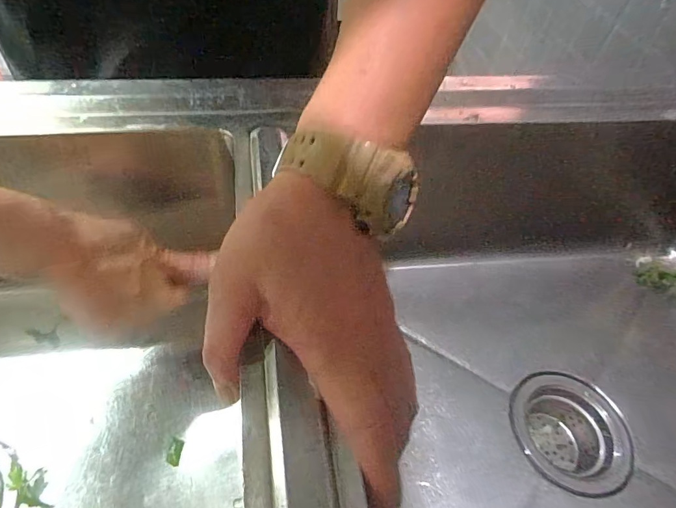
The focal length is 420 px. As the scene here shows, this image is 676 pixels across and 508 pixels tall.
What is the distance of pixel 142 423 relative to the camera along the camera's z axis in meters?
0.368

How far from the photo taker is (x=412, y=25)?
220 mm

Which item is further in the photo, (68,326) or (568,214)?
(568,214)

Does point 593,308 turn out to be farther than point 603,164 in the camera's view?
No

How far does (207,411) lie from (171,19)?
0.387 m

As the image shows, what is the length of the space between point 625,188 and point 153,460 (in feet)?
2.401

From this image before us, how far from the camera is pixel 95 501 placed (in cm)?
32.8

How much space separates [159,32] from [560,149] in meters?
0.750

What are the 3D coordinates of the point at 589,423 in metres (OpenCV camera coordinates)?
(0.253, 0.171, 0.439)

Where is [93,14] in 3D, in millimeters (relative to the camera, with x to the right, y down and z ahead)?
(-247, -240, 413)

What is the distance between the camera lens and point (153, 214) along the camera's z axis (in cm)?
39.2

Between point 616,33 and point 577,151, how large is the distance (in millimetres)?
197

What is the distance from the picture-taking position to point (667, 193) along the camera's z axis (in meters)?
0.605

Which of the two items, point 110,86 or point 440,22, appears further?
point 110,86

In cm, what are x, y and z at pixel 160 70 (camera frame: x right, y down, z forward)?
(-19.5, -20.0, 45.1)

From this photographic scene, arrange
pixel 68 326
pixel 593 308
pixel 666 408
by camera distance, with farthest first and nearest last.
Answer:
pixel 593 308 → pixel 666 408 → pixel 68 326

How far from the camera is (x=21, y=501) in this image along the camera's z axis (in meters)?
0.322

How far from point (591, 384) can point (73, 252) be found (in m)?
0.493

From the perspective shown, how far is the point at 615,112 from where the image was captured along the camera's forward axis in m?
0.737

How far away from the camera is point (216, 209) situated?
402 mm

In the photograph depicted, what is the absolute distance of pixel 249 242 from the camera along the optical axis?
0.213 m

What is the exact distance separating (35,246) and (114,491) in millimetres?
208

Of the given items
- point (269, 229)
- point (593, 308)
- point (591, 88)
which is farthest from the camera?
point (591, 88)
